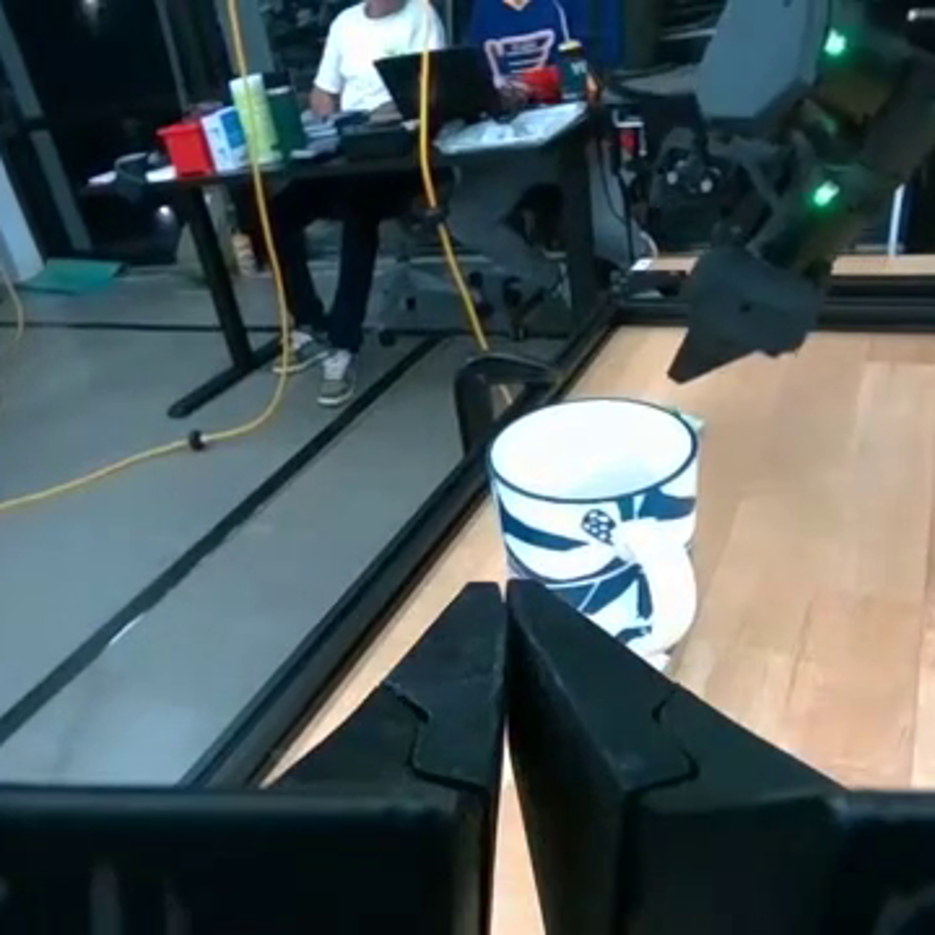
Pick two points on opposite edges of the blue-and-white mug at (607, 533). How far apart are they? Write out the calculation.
Real size ~ 7.6 cm
Endpoints: (501, 532), (693, 535)
Apparent size = sqrt((693 - 501)**2 + (535 - 532)**2) = 192 px
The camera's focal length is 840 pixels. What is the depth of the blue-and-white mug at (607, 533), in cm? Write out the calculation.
Depth = focal length * real size / apparent size = 840 * 7.6 / 192 = 33.2 cm
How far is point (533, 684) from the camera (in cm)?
8.8
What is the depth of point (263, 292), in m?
3.703
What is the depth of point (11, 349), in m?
4.059
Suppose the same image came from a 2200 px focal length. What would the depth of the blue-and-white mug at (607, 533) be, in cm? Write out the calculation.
Depth = focal length * real size / apparent size = 2200 * 7.6 / 192 = 87.1 cm
